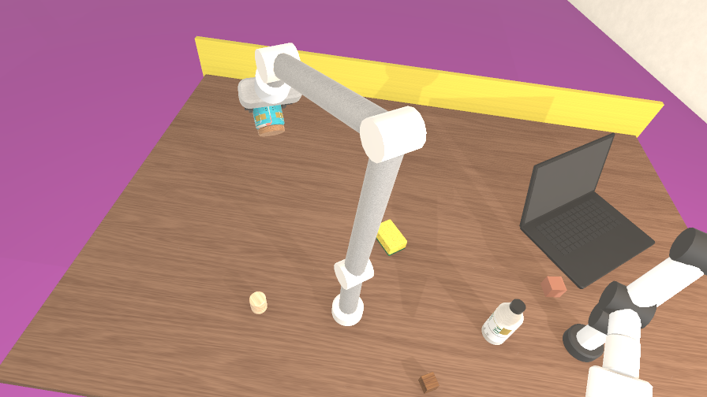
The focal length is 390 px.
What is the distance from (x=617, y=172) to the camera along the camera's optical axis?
1.366 metres

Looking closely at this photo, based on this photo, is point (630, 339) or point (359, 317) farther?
point (359, 317)

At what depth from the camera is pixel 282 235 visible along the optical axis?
1.073m

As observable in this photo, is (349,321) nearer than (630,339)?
No

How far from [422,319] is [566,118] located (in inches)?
41.47

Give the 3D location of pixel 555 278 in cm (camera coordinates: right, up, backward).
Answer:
(52.7, -20.8, -100.7)

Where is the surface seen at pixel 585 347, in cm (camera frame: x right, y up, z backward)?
(53.4, -34.5, -89.2)

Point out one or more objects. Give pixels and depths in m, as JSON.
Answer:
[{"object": "sponge", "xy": [390, 238], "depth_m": 1.052}, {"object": "cylinder", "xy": [258, 302], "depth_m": 0.891}, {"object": "cube", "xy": [428, 382], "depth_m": 0.821}, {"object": "block", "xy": [553, 287], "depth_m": 0.989}]

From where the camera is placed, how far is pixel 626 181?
133.7 centimetres

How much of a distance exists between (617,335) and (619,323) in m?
0.024

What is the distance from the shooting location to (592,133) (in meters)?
1.504

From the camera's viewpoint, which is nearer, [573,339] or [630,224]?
[573,339]

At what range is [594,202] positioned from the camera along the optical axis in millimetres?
1238

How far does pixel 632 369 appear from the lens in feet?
2.105

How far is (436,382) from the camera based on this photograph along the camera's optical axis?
82.2 cm

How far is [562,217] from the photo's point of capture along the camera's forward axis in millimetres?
1186

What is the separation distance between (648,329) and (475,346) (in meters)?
0.462

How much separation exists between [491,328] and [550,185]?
47.4 centimetres
